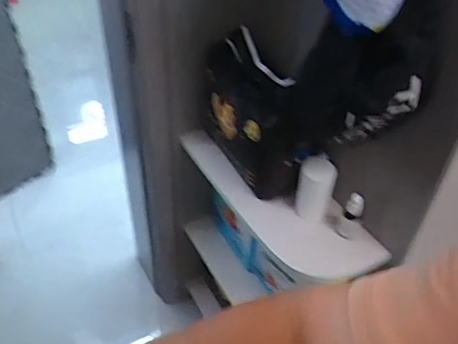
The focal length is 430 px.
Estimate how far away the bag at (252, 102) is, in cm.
96.2
